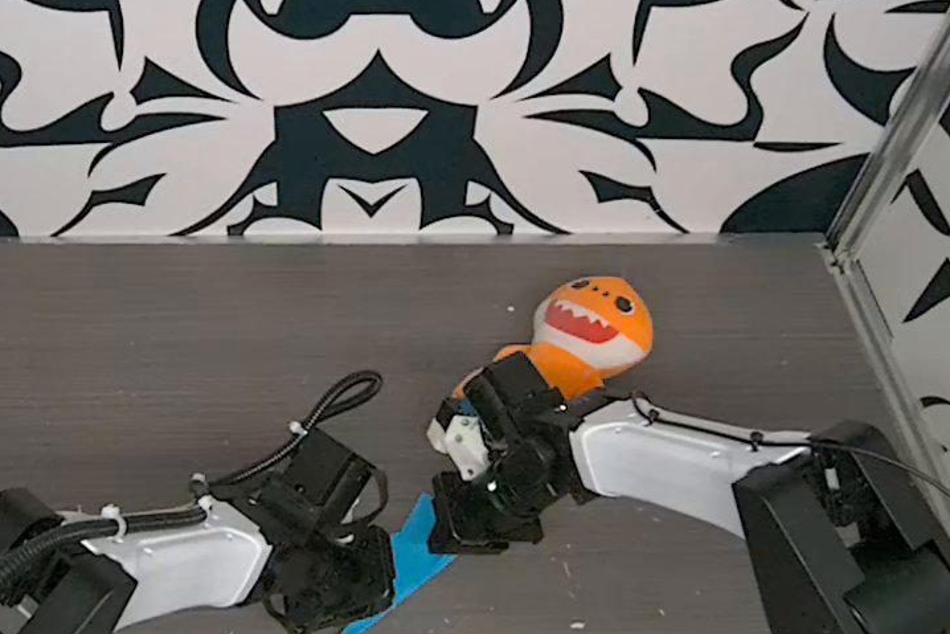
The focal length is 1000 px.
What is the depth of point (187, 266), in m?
1.259
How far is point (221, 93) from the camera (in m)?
1.132
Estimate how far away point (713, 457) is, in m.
0.612
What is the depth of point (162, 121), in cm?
116.3
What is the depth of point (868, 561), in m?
0.551
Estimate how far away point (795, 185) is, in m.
1.231
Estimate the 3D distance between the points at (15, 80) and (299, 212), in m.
0.368
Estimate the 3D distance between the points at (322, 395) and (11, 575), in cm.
37.1
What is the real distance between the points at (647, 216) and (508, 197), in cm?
18.5
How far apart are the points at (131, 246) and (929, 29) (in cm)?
93.3
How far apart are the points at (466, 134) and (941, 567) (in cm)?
75.4
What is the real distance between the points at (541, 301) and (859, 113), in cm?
43.8
